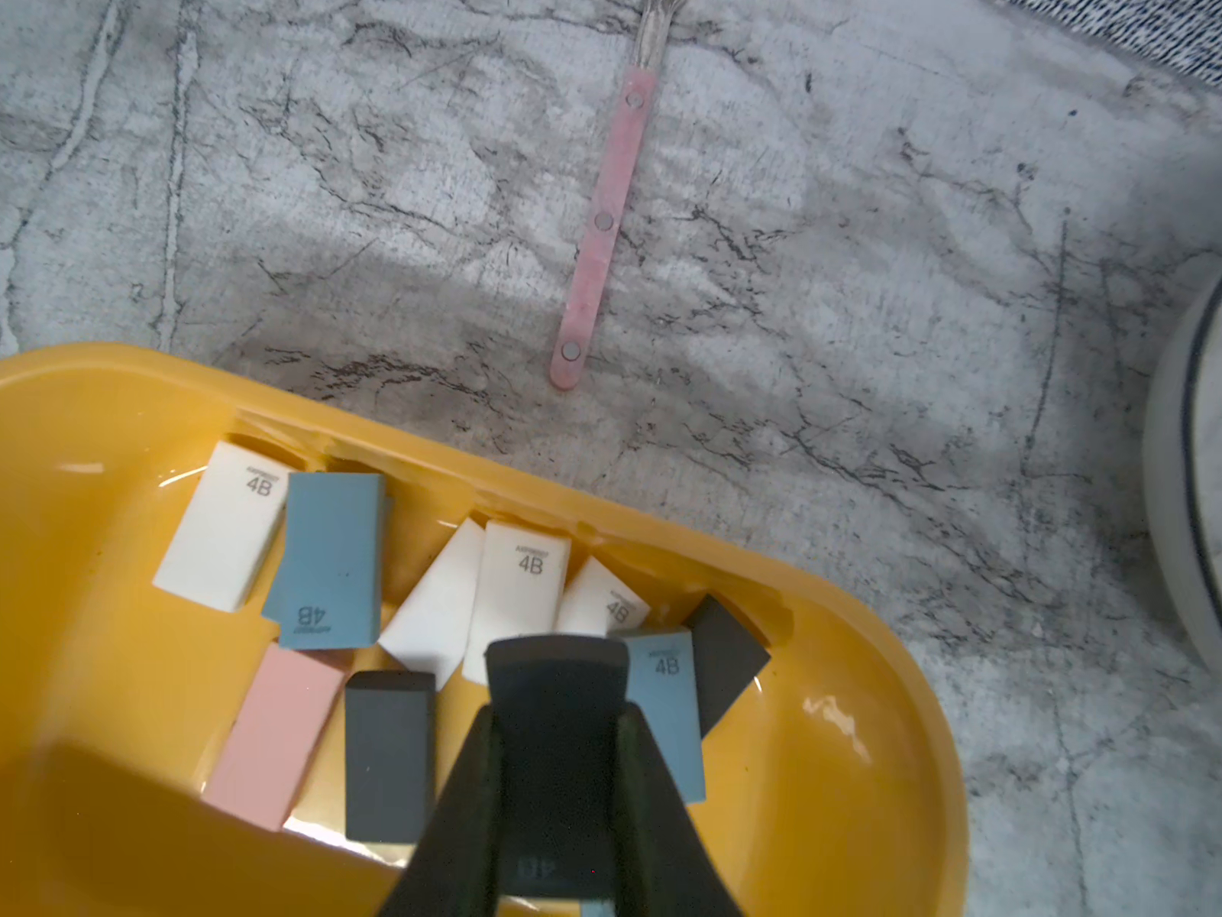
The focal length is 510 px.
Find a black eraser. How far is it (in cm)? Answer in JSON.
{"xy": [387, 698], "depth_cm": 14.7}
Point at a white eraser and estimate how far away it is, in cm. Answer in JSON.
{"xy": [525, 558], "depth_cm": 14.4}
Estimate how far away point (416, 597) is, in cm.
15.6
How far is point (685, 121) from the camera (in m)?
0.202
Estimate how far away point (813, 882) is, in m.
0.143
